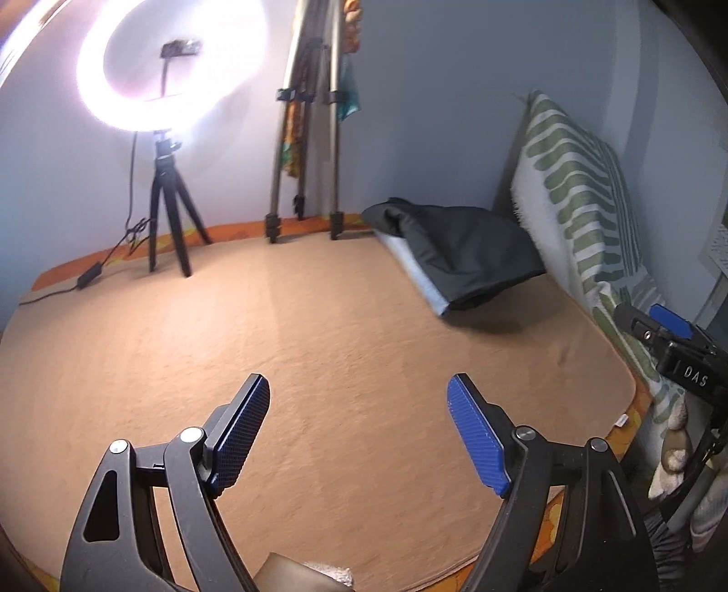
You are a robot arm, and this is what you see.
Input: Is the surface at (484, 355) located more distant from the camera compared to the surface at (558, 181)? (yes/no)
Output: No.
Input: What's the additional depth of the surface at (260, 310) compared with the surface at (437, 526)? Roughly is fine.
Output: 161 millimetres.
Input: Tell which is farther away: the surface at (432, 362) or the surface at (251, 201).
Output: The surface at (251, 201).
Input: what depth is the surface at (380, 337) at
Roughly is fine.
Output: 314 millimetres.
Input: How much is the distance from the surface at (437, 526) to the surface at (251, 201)? Roughly is fine.
Output: 542 millimetres.
Input: What distance separates the surface at (380, 337) from the surface at (432, 362)? Roughly is fine.
Output: 65 millimetres.
